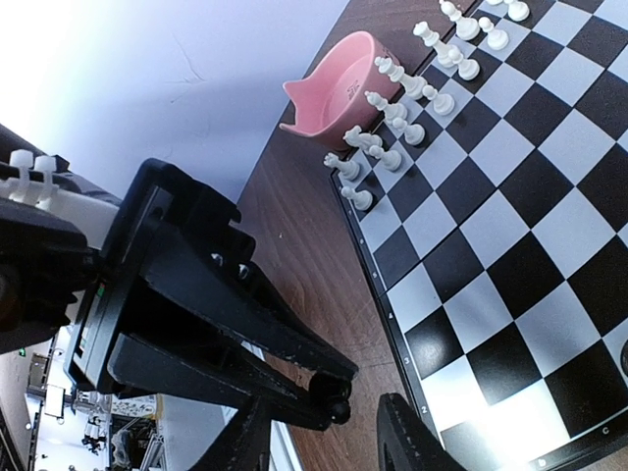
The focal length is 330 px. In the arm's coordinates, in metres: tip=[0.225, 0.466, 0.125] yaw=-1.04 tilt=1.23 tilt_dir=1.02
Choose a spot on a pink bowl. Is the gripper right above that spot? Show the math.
Pink bowl: at (330, 102)
Where the gripper would land: (337, 410)
Offset right in the picture ≈ -0.090 m
Offset up in the picture ≈ 0.324 m
Picture right, in the arm's axes = (cos(yaw), sin(yaw)) = (cos(-1.04), sin(-1.04)) = (0.506, -0.862)
Picture up, in the arm's axes = (-sin(yaw), cos(yaw)) = (0.862, 0.506)
Move = offset right × picture right + offset up × picture up = -0.090 × (0.506, -0.862) + 0.324 × (0.862, 0.506) = (0.234, 0.242) m
Goal = tip + move = (0.225, 0.466) + (0.234, 0.242) = (0.459, 0.708) m
Length of the move = √(0.234² + 0.242²) = 0.337 m
Lined up (within 0.02 m)? 0.337 ≥ 0.02, so no
